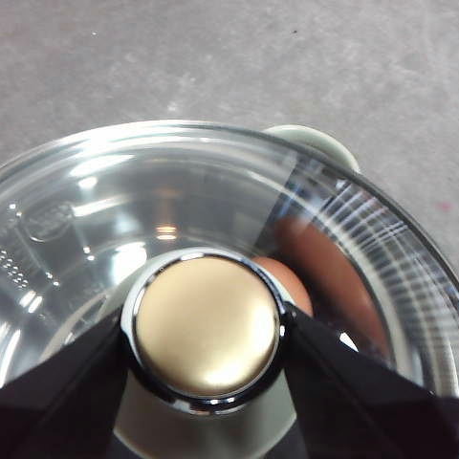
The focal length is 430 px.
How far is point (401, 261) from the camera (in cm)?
20.3
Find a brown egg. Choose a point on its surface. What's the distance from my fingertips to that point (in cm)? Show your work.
Where the fingertips would meet: pixel (204, 317), depth ≈ 13.3 cm
Brown egg: pixel (296, 287), depth ≈ 25.6 cm
Forward = object depth - fingertip depth = 25.6 - 13.3 = 12.3 cm
Right of the fingertips ≈ 5.4 cm
Down from the fingertips ≈ 0.7 cm
Distance = √(forward² + right² + down²) = √(12.3² + 5.4² + 0.7²) = 13.5 cm
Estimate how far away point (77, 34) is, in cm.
48.3
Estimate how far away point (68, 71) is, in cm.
45.3
